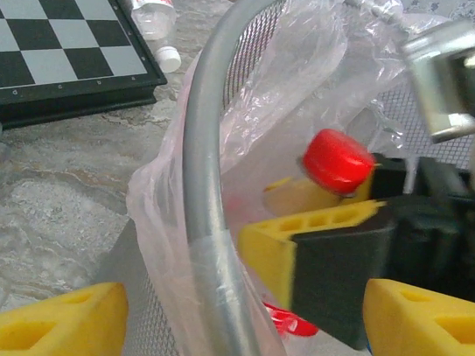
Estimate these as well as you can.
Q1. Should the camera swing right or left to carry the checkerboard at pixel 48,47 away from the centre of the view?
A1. right

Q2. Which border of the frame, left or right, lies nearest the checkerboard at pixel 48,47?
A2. left

